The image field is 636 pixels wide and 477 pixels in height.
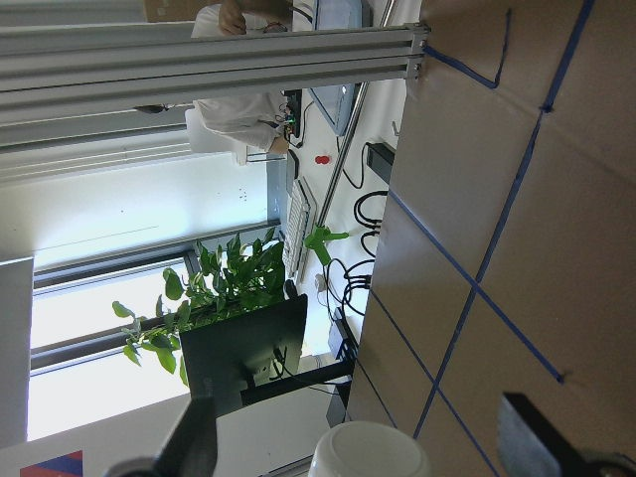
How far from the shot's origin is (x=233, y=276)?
3066 millimetres

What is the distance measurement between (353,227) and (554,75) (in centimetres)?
69.2

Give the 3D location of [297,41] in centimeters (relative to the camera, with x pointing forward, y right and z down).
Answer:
(53.6, -3.0, -22.7)

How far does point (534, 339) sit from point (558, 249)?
0.408ft

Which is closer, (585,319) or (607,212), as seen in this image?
(607,212)

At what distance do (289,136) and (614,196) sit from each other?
3.433 feet

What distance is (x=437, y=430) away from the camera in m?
0.812

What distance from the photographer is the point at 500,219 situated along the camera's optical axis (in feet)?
1.817

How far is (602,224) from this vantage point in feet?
1.408

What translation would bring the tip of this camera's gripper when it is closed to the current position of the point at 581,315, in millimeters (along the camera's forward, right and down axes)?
(314, 256, 23)

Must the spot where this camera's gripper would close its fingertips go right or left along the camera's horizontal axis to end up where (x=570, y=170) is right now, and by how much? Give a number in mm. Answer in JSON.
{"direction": "right", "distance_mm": 230}

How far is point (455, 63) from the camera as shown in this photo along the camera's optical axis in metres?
0.564

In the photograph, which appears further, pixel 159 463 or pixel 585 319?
pixel 585 319

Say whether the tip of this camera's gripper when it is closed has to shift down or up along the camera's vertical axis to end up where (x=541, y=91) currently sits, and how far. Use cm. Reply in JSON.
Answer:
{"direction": "up", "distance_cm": 20.4}

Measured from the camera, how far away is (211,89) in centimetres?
52.5

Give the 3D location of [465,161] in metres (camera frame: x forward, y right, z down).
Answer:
(0.587, 0.181, -0.095)

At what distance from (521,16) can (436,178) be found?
0.783ft

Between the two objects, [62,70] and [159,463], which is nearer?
[159,463]

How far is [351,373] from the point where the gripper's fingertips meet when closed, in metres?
1.135

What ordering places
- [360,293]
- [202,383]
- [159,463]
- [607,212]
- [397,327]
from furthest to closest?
1. [202,383]
2. [360,293]
3. [397,327]
4. [607,212]
5. [159,463]

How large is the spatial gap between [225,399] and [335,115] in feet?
2.704

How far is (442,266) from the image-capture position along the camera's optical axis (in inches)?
27.00

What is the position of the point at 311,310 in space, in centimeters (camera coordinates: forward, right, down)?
(158.3, -4.1, 25.8)

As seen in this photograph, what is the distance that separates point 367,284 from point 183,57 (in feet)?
2.129

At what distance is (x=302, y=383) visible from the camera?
1.257m

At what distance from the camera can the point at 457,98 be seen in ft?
1.886

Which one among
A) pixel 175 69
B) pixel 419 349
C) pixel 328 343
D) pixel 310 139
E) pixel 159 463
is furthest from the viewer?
pixel 328 343
